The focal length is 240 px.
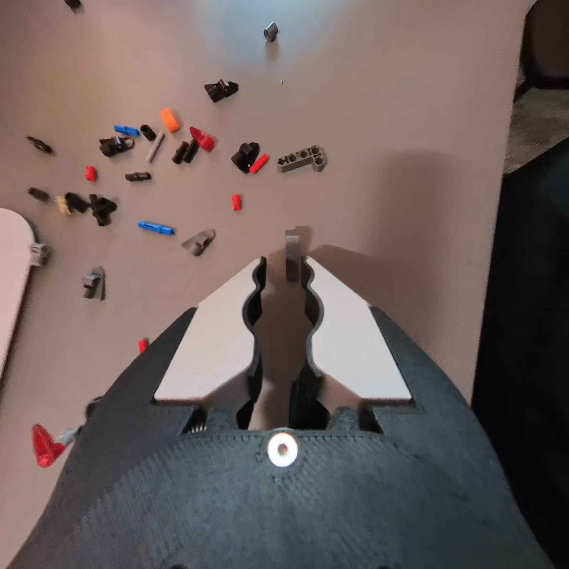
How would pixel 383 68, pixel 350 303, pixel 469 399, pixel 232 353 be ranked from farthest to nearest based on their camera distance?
1. pixel 383 68
2. pixel 469 399
3. pixel 350 303
4. pixel 232 353

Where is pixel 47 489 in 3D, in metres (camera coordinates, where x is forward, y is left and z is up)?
(0.155, 0.154, -0.134)

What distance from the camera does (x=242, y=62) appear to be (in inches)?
7.00

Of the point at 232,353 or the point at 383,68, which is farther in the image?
the point at 383,68

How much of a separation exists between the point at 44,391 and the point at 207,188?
178 millimetres

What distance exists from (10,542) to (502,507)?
0.272 meters

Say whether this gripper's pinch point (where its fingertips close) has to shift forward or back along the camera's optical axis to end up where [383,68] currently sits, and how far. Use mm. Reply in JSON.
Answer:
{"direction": "forward", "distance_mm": 20}

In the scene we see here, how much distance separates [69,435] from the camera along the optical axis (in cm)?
13.4

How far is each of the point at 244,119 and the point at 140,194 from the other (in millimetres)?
92

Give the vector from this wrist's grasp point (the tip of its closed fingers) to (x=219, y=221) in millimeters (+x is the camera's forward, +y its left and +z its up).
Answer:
(16, 46, 29)

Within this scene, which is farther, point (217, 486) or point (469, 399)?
point (469, 399)

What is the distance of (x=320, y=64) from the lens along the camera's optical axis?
175 mm

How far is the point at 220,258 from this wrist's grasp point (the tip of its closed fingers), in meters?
0.046

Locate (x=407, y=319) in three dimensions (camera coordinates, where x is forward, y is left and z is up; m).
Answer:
(0.154, -0.079, -0.023)

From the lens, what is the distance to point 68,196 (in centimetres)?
17.0

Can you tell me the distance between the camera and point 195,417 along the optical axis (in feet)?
0.201

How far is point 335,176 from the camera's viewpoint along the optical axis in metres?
0.166

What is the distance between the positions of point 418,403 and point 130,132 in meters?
0.230

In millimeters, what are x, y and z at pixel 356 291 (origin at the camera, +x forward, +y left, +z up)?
(158, -48, -5)

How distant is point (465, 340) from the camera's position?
0.495ft

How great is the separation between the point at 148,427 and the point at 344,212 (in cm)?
15.4

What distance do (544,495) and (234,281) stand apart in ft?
0.670

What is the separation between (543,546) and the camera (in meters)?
0.140

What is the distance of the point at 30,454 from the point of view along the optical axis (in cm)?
15.8

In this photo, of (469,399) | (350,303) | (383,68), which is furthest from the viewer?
(383,68)

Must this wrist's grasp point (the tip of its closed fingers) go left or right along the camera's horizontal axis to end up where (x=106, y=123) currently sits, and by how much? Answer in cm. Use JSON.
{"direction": "left", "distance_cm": 13.3}

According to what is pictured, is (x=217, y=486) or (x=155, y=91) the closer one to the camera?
(x=217, y=486)
